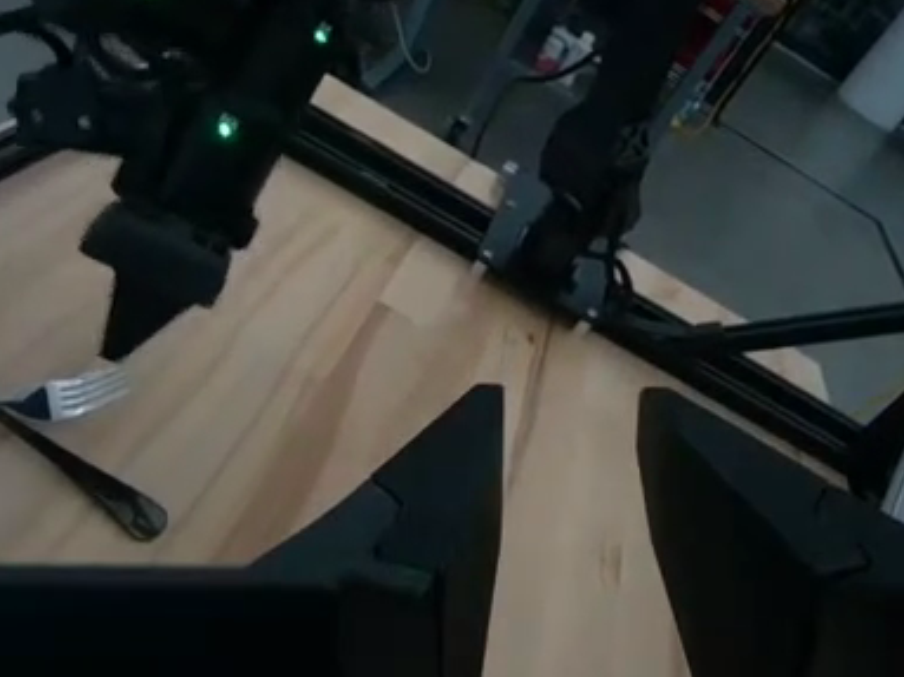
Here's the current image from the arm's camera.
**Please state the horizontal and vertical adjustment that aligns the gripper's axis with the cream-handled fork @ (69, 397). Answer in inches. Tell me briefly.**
Move the gripper 10 inches left and 5 inches down.

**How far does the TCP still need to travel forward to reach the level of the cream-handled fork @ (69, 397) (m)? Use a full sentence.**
Measured along the approach axis, the fingertips are short of the cream-handled fork @ (69, 397) by 0.26 metres.

